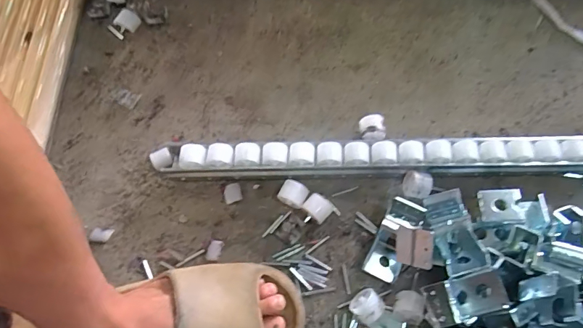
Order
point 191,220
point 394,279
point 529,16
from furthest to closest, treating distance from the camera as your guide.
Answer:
point 529,16 → point 191,220 → point 394,279

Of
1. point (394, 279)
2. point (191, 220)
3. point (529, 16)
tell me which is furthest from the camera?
point (529, 16)

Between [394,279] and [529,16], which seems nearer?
[394,279]

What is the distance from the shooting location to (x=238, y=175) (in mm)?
560

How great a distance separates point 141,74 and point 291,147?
0.958 ft

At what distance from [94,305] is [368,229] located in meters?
0.312

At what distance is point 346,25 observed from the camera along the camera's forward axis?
0.669 m

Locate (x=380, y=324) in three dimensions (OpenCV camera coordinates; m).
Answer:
(0.106, 0.191, 0.465)

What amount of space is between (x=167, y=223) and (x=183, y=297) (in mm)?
150

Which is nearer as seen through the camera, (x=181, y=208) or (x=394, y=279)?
(x=394, y=279)

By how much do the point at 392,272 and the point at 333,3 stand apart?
0.451 meters

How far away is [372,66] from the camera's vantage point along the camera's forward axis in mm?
629

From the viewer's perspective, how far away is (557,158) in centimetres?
48.8

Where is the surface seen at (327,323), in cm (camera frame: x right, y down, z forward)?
(4.5, 19.5, 48.7)

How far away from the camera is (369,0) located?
675 mm

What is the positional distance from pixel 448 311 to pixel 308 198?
21.4 centimetres

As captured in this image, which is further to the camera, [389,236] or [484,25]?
[484,25]

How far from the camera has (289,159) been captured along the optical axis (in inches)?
20.97

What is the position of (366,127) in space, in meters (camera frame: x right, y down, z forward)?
(0.106, -0.050, 0.558)

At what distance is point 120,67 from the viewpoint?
68.6 cm

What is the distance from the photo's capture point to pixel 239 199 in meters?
0.569

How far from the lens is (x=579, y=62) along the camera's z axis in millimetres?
573

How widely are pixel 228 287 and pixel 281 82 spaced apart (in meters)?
0.318
